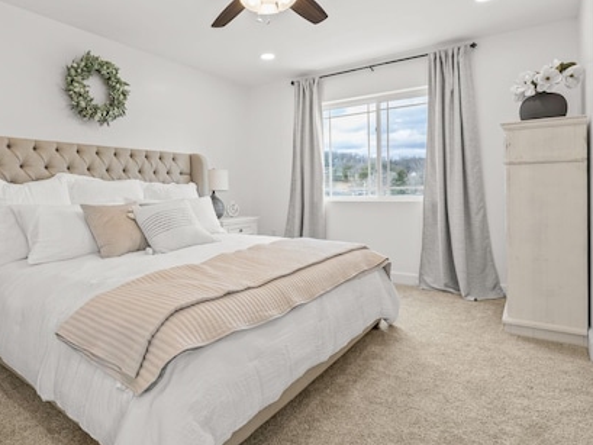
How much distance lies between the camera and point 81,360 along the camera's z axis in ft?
4.38

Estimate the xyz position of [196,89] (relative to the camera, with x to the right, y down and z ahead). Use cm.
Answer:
(-118, -156, 423)

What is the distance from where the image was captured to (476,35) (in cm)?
374

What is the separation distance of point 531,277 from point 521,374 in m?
0.78

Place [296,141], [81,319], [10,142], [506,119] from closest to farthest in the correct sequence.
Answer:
1. [81,319]
2. [10,142]
3. [506,119]
4. [296,141]

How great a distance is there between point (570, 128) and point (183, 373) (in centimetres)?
276

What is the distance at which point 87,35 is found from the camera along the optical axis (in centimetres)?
301

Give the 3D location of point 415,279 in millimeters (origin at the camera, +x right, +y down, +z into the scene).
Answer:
(1217, 585, 4306)

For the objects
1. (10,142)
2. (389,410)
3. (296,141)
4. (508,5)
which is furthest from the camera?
(296,141)

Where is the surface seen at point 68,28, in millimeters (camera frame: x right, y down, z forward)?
(-1911, -1628, 2870)

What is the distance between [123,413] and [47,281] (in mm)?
905

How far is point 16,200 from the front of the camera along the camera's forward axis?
2.27m

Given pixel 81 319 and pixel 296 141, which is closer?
pixel 81 319

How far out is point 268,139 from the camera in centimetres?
500

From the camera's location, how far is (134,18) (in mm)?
2835

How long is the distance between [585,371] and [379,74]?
3214 mm

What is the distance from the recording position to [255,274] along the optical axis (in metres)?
1.81

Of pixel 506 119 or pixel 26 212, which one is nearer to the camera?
pixel 26 212

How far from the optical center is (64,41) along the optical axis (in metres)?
2.84

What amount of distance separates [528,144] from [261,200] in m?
3.14

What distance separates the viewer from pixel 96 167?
3.04 m

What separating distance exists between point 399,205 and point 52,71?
3.61m

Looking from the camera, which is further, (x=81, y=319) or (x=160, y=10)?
(x=160, y=10)
